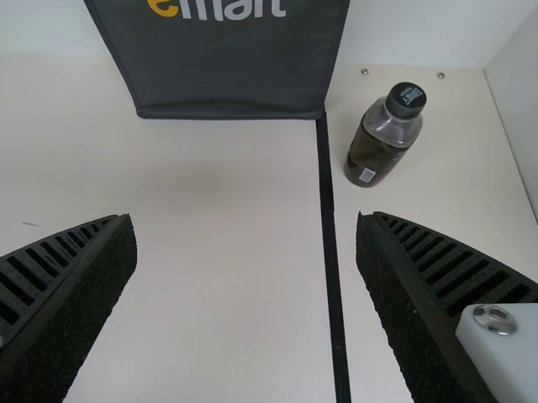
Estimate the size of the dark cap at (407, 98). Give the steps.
Physical size ≈ 4.2 cm
Edges: (396, 117), (416, 84)
Size in the image = √((416 − 396)² + (117 − 84)²) = 39 px
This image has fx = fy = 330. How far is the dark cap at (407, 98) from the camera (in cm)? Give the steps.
Depth = focal length × physical size / size in the image = 330 × 4.2 / 39 = 35.5 cm
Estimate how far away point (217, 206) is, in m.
0.467
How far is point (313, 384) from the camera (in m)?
0.380
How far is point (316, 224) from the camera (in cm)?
46.3
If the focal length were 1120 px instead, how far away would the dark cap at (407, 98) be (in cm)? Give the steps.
Depth = focal length × physical size / size in the image = 1120 × 4.2 / 39 = 120.6 cm
